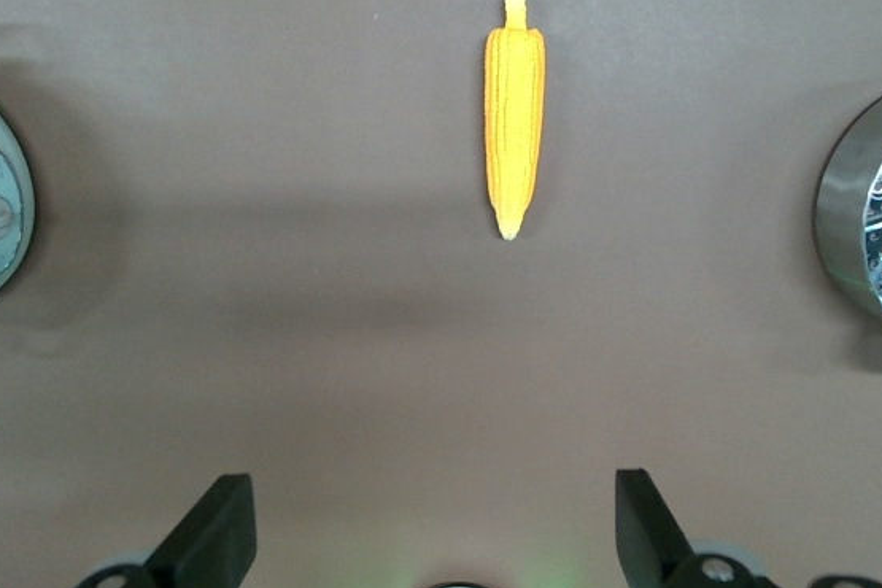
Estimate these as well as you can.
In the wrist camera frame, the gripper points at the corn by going up.
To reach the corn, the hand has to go right.
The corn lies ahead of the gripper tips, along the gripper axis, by 35 cm.
